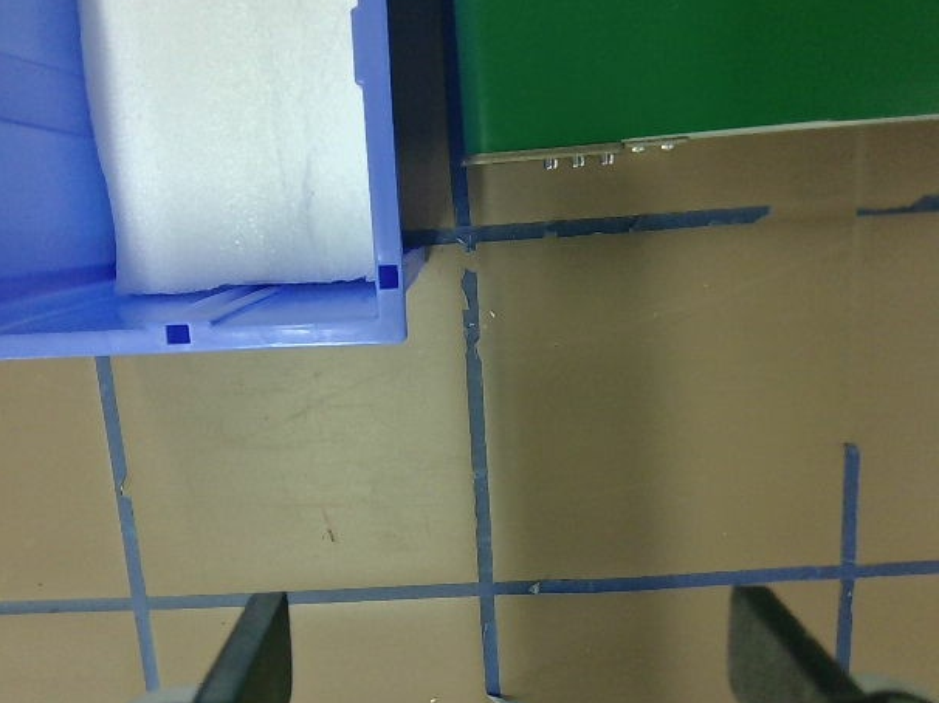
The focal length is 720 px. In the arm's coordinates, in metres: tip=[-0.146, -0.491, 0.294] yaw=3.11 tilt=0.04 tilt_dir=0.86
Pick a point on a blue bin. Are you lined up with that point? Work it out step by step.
Blue bin: pixel (31, 239)
Where the gripper would land: (482, 370)
Error right in the image ~ -0.223 m
Error up in the image ~ 0.088 m
Image right, in the arm's axes = (cos(yaw), sin(yaw)) = (cos(3.11), sin(3.11)) = (-1.000, 0.032)
Image up, in the arm's axes = (-sin(yaw), cos(yaw)) = (-0.032, -1.000)
Move = error right * image right + error up * image up = -0.223 * (-1.000, 0.032) + 0.088 * (-0.032, -1.000) = (0.220, -0.095) m
Target = tip + move = (-0.146, -0.491) + (0.220, -0.095) = (0.074, -0.586) m
Length of the move = sqrt(0.220**2 + (-0.095)**2) = 0.240 m
Lined up (within 0.02 m)? 0.240 >= 0.02, so no
